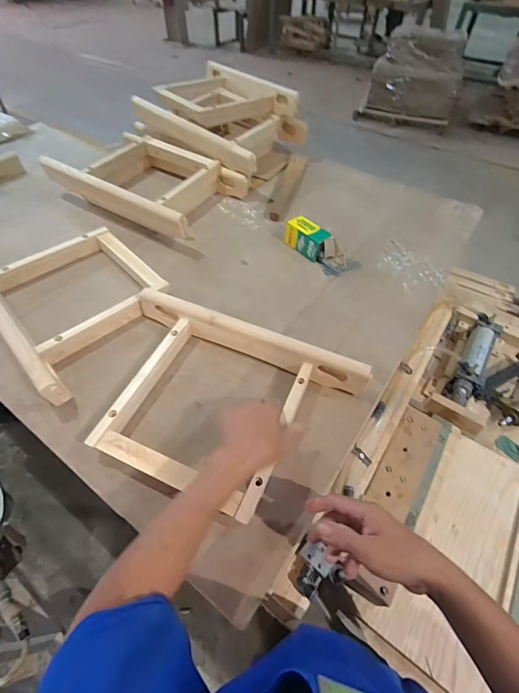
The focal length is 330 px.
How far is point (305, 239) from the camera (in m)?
0.883
